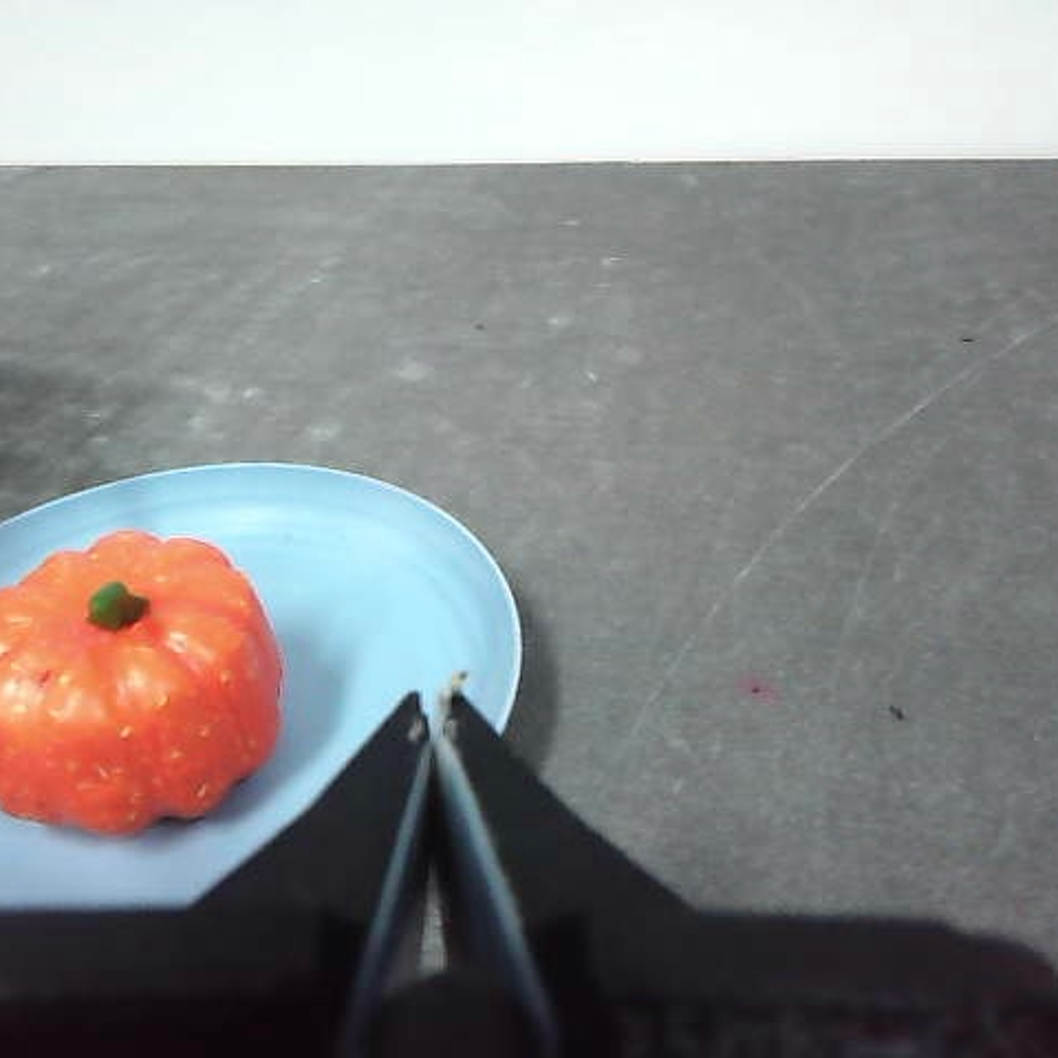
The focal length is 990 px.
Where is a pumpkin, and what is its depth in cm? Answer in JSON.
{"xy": [115, 673], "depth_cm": 23.2}
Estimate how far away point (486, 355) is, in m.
0.480
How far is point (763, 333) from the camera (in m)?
0.474
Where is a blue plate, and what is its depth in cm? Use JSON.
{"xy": [384, 596], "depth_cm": 32.6}
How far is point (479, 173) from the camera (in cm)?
73.0
